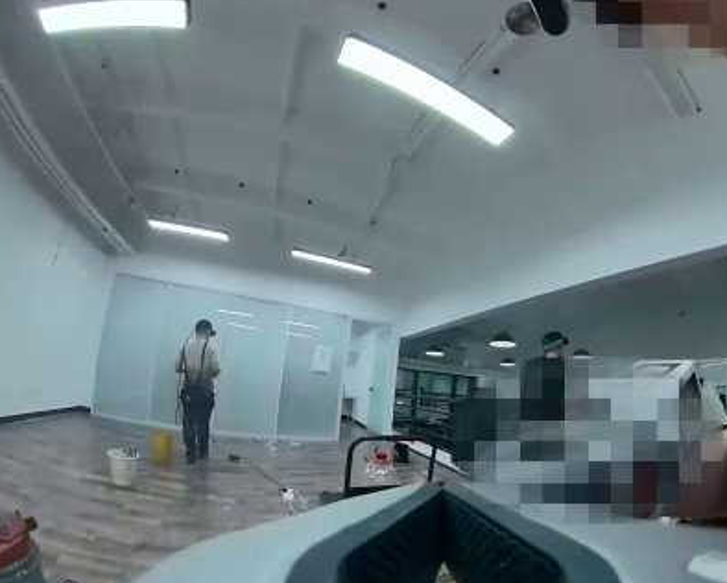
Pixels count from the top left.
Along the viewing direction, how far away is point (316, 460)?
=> 358.3 centimeters
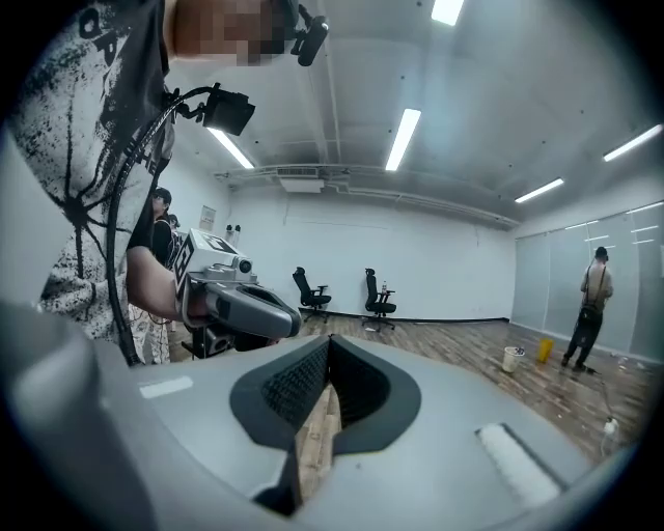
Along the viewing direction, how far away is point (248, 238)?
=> 412.5 centimeters
